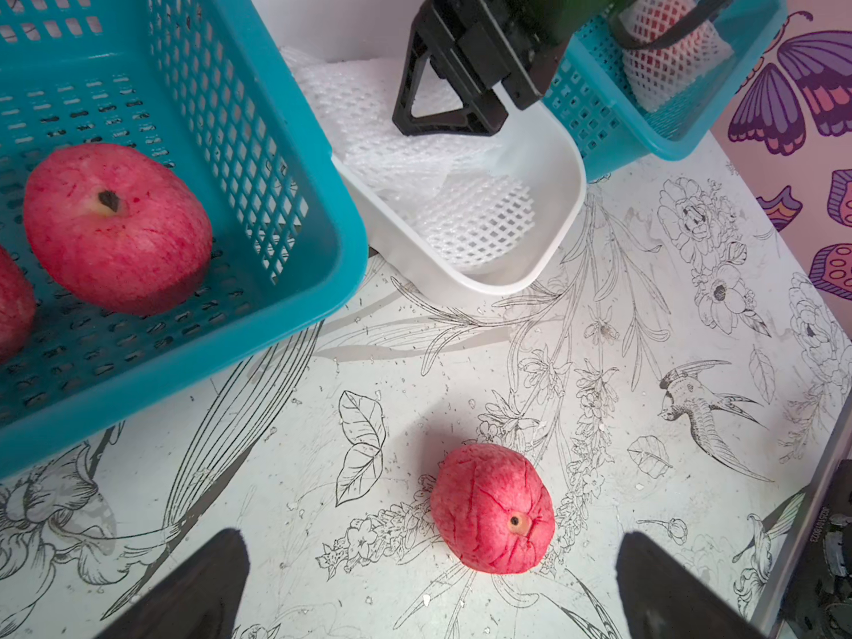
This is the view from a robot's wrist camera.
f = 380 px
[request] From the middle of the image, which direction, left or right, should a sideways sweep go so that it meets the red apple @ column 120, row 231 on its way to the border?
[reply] Left
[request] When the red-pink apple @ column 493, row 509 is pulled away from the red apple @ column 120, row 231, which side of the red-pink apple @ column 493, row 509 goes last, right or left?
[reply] Left
